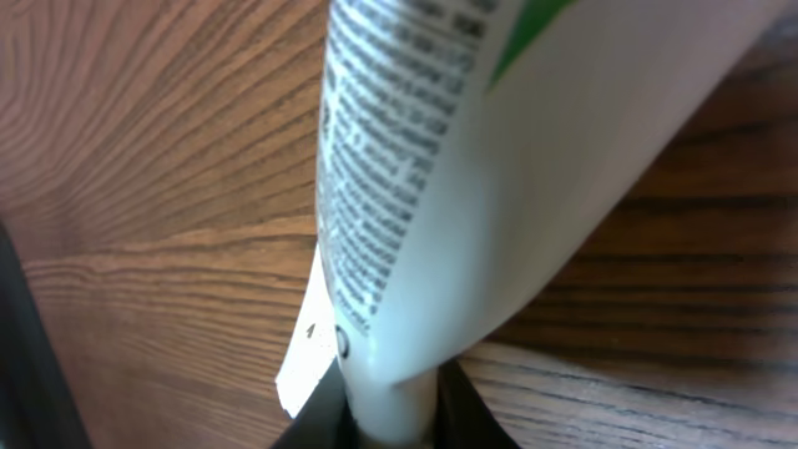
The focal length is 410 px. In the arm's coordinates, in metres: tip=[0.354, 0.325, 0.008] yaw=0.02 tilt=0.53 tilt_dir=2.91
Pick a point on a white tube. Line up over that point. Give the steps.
White tube: pixel (508, 104)
Going straight down, the gripper lands at: (432, 329)
Offset right in the image ≈ 0.026 m
Offset up in the image ≈ 0.060 m
Image right, in the arm's axes = (cos(yaw), sin(yaw)) = (cos(0.02), sin(0.02)) = (1.000, 0.020)
Image up, in the arm's axes = (-sin(yaw), cos(yaw)) = (-0.020, 1.000)
Move = offset right × image right + offset up × image up = 0.026 × (1.000, 0.020) + 0.060 × (-0.020, 1.000) = (0.025, 0.061) m
Target = tip + move = (0.354, 0.325) + (0.025, 0.061) = (0.379, 0.386) m
Length of the move = √(0.025² + 0.061²) = 0.066 m
Lined up before moving (within 0.02 m)? 0.066 ≥ 0.02, so no
